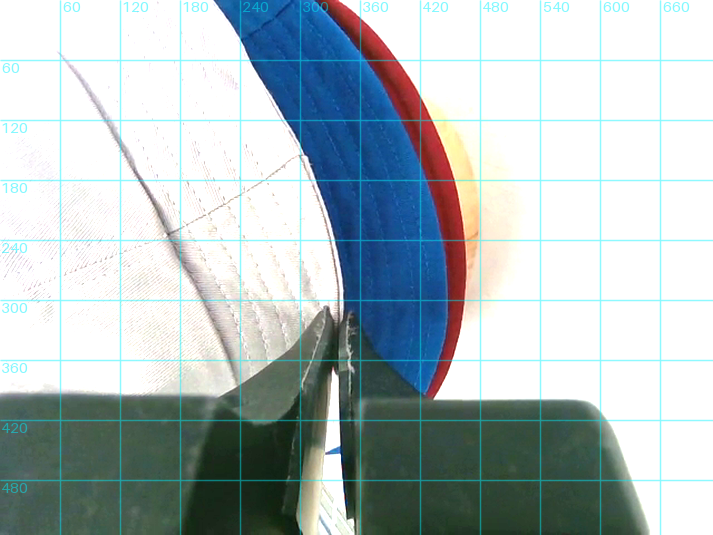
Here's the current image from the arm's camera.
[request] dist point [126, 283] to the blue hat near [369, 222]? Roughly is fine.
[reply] 81 mm.
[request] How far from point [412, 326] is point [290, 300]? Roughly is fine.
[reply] 47 mm.
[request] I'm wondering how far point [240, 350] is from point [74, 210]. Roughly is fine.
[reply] 65 mm.
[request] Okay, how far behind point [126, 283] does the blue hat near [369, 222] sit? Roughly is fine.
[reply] 28 mm.
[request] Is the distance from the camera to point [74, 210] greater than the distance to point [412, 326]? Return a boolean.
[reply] False
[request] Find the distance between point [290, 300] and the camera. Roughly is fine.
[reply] 147 mm.
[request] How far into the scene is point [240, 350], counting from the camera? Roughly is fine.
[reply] 144 mm.
